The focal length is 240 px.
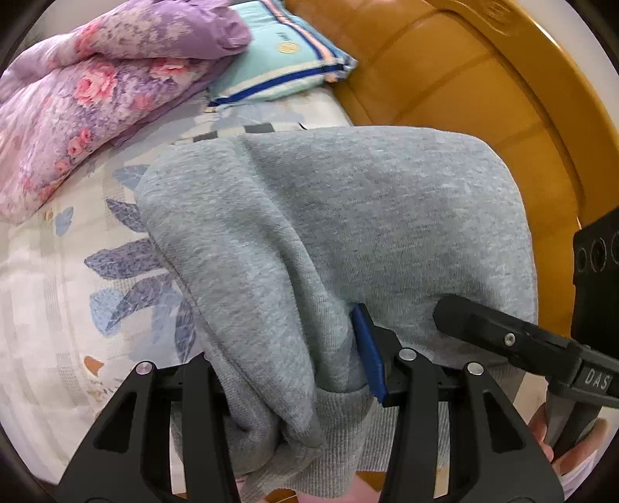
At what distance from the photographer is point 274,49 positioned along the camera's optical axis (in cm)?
47.2

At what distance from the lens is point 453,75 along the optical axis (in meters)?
0.32

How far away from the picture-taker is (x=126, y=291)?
344 mm

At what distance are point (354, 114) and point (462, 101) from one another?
1.057ft

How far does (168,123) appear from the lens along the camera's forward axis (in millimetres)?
440

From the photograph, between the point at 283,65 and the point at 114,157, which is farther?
the point at 283,65

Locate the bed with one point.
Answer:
(47, 294)

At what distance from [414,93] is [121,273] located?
717mm

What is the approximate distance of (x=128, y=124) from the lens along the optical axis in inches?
13.81

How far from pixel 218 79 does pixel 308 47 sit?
0.886ft

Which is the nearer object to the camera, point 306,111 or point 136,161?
point 136,161

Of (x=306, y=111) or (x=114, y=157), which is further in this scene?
(x=306, y=111)

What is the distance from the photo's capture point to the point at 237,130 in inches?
18.98

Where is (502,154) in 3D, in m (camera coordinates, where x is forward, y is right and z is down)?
(0.311, 0.367, -0.182)

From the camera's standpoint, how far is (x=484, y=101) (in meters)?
0.30

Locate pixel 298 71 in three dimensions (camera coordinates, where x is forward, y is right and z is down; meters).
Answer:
(0.492, -0.025, -0.471)

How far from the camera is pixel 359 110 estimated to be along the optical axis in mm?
565

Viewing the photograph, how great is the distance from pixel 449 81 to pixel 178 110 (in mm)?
631
